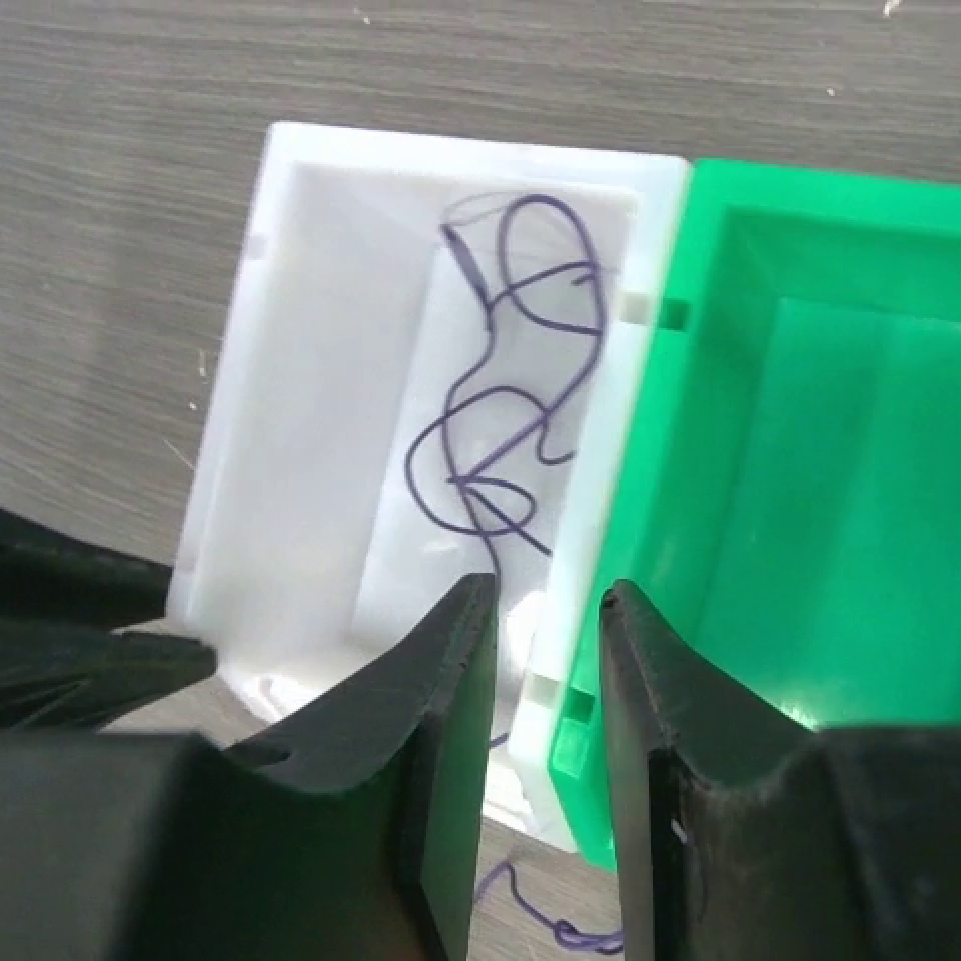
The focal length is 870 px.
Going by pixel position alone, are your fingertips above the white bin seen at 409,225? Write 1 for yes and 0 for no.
0
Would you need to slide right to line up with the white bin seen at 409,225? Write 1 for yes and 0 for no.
0
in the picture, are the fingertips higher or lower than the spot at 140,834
higher
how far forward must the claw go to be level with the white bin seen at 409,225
5.8 inches
